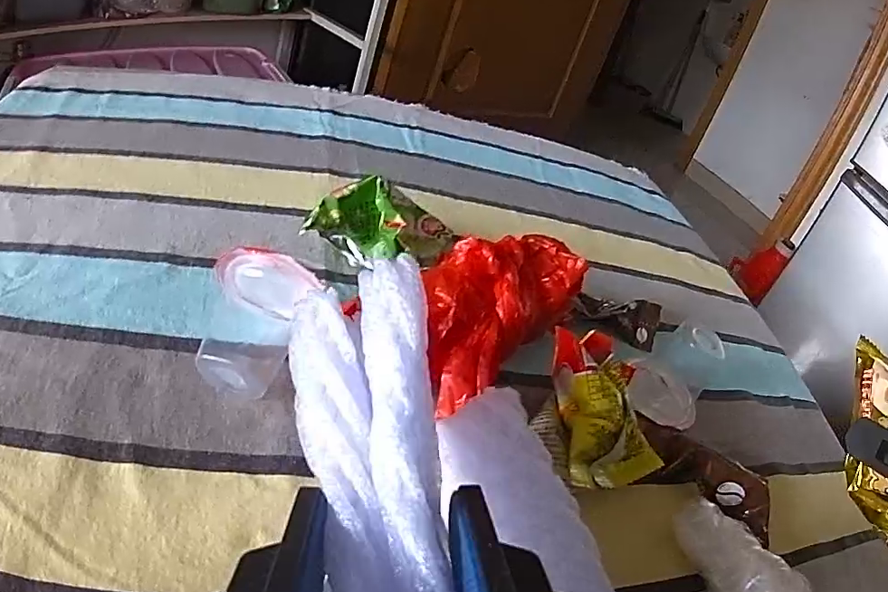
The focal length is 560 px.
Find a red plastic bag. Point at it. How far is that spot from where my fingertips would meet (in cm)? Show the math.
Where the fingertips would meet: at (384, 504), depth ≈ 13.1 cm
Red plastic bag: at (496, 294), depth ≈ 20.6 cm
Ahead = object depth - fingertip depth = 20.6 - 13.1 = 7.5 cm
Right of the fingertips ≈ 4.2 cm
Down from the fingertips ≈ -5.9 cm
Distance = √(ahead² + right² + down²) = √(7.5² + 4.2² + (-5.9)²) = 10.4 cm
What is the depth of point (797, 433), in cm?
26.8
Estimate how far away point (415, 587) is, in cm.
10.2
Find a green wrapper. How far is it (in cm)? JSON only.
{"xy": [371, 220], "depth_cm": 24.7}
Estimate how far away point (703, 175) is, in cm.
229.1
